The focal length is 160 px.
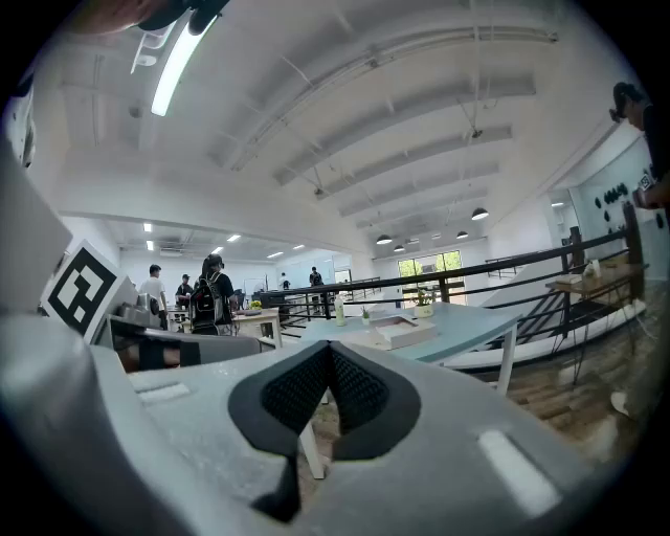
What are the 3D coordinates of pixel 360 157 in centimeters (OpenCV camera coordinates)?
(69.6, -256.4, 329.3)

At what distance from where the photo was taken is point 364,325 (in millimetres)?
1021

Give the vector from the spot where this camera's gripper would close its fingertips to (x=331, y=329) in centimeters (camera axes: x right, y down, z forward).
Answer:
(0.9, 37.5, 93.5)

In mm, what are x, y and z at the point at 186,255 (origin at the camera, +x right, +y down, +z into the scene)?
(-5775, -419, 5096)

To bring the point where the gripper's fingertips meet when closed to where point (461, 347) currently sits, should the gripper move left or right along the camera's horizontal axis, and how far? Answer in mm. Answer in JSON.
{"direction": "right", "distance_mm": 531}

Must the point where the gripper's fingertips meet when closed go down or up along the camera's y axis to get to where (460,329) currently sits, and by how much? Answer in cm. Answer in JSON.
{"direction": "down", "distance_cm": 25.8}

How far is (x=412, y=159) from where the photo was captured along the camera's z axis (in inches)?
124.61

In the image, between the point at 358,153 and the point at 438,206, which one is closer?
the point at 358,153

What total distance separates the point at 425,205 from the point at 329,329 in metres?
6.249

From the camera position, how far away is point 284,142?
251.4cm

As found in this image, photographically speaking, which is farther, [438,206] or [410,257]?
[410,257]

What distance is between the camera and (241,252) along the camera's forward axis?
18.748 feet

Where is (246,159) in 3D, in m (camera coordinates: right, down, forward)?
(-1.552, -1.965, 2.406)

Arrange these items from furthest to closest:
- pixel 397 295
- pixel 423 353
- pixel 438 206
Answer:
pixel 397 295
pixel 438 206
pixel 423 353

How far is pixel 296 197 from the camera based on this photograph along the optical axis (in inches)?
166.83

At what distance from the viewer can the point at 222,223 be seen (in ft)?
8.388

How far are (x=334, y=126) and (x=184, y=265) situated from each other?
272.25 inches

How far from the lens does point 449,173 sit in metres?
3.750

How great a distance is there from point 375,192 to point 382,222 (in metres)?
1.848

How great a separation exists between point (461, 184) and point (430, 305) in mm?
5518

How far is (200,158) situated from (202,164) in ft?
0.454

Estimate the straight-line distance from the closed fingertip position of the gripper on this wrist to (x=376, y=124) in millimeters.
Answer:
3415

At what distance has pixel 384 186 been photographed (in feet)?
15.024

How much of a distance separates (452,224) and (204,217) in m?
8.378

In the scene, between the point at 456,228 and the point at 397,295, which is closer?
the point at 456,228

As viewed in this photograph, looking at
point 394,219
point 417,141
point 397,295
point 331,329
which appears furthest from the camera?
point 397,295

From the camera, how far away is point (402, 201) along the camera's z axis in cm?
520.9
